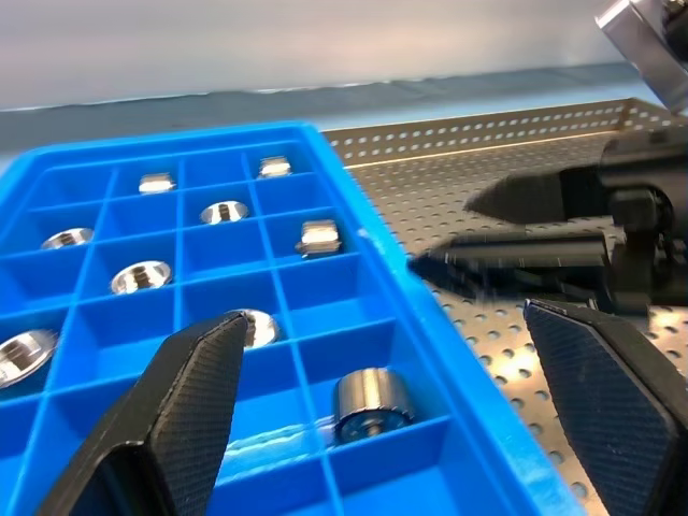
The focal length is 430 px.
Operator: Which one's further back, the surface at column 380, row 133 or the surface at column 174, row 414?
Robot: surface at column 380, row 133
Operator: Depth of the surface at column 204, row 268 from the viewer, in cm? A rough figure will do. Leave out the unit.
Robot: 27
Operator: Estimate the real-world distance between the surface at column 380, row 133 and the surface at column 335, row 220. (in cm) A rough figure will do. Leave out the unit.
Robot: 21
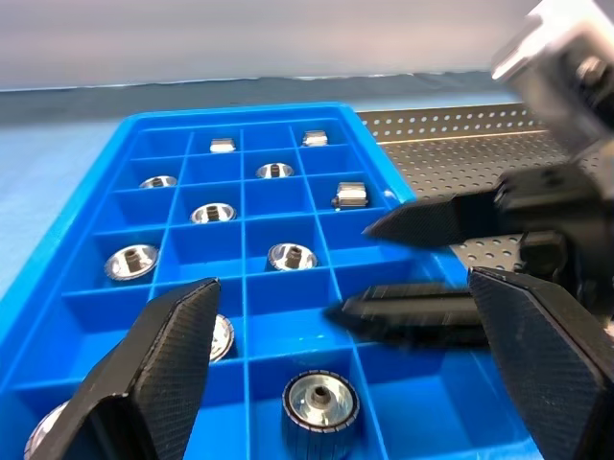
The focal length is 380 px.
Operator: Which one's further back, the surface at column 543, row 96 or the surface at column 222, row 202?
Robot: surface at column 222, row 202
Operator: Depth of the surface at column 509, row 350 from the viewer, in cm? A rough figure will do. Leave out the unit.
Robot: 8
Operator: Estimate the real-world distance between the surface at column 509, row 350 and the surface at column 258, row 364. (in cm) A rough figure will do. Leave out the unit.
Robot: 12
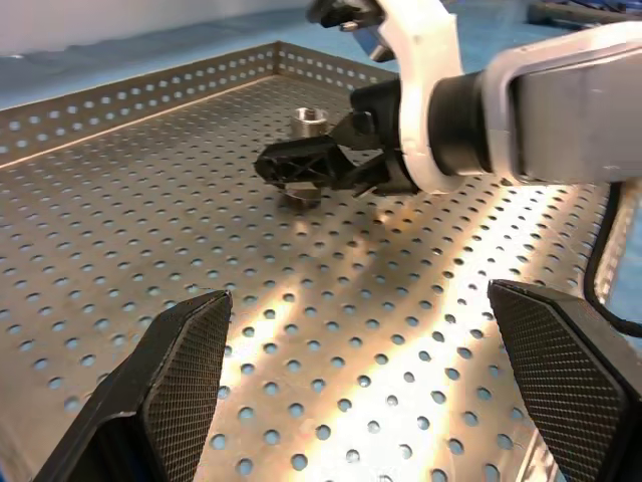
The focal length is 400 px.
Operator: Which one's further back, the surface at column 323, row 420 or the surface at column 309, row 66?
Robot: surface at column 309, row 66
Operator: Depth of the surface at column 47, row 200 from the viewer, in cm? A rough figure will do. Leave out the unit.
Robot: 25
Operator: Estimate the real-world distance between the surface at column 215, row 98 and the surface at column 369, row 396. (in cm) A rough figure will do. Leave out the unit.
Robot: 31
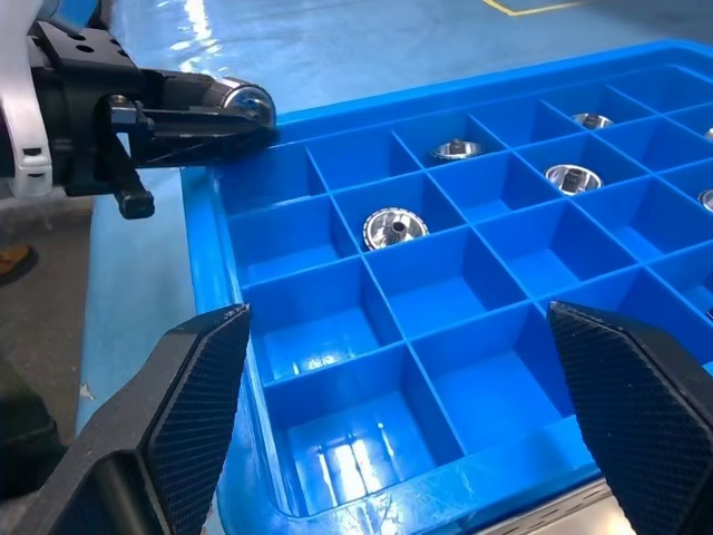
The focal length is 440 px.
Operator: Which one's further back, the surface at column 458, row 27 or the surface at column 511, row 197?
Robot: surface at column 458, row 27
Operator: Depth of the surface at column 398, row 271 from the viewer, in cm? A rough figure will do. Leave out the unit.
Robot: 22
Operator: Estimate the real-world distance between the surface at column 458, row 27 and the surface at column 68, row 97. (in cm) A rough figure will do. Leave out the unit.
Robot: 52
